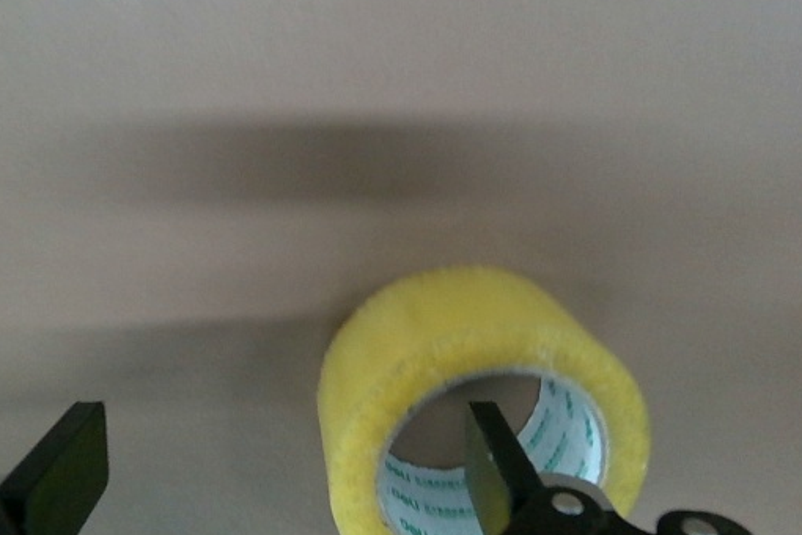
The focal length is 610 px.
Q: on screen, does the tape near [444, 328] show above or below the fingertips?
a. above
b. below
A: a
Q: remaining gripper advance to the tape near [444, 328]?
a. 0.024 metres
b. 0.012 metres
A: a
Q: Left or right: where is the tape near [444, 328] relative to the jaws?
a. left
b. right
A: b
